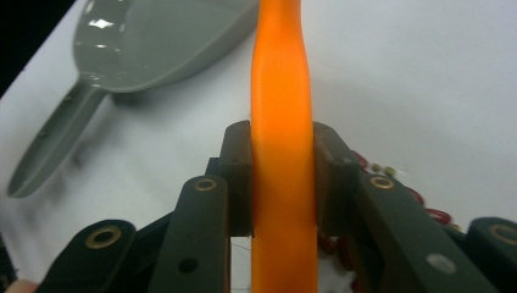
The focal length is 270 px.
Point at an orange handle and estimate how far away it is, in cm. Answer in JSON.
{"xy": [284, 250], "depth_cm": 7.2}
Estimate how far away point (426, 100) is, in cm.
14.0
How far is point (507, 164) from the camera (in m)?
0.120
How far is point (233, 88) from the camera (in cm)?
19.2
